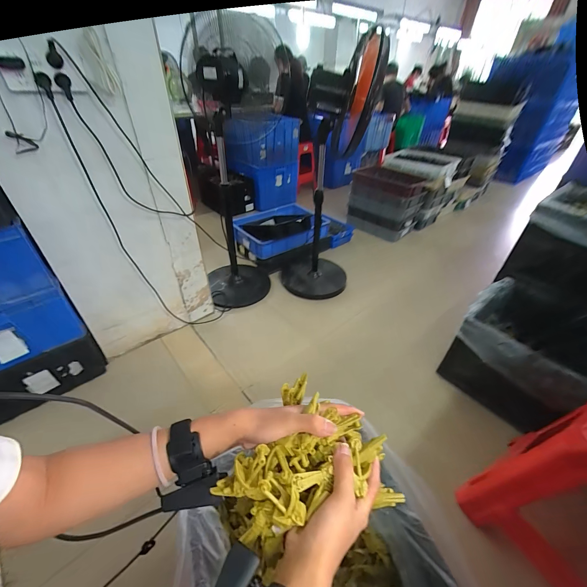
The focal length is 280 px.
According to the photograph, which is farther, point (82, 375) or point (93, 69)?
point (82, 375)

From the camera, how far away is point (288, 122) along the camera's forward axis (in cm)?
216.8

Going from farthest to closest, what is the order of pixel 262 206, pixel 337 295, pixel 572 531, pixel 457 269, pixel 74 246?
1. pixel 262 206
2. pixel 457 269
3. pixel 337 295
4. pixel 74 246
5. pixel 572 531

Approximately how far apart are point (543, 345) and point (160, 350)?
175.0cm

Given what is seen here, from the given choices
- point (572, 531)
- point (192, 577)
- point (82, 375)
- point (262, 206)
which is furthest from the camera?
point (262, 206)

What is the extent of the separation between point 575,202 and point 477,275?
0.647m

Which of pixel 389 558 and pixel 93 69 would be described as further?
pixel 93 69

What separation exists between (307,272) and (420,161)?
4.975 ft

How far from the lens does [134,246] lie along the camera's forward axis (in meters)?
1.079

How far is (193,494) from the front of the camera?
31.5cm

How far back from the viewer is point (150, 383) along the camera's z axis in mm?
1250

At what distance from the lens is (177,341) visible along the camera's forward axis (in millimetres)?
1349

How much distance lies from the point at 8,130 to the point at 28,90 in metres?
0.119

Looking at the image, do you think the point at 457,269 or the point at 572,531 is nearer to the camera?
the point at 572,531

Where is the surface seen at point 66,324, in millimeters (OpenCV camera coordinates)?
(-829, 114, 1011)

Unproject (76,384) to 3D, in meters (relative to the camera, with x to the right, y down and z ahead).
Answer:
(-0.891, 0.372, 1.138)

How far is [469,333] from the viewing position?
102.9cm

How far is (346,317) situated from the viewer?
1472mm

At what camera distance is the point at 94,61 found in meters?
0.762

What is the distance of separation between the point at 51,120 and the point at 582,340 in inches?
79.16

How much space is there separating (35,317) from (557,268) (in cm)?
198.0

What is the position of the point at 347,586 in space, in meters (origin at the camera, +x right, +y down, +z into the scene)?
(0.117, 0.637, 0.602)

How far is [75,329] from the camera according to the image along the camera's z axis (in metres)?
1.043
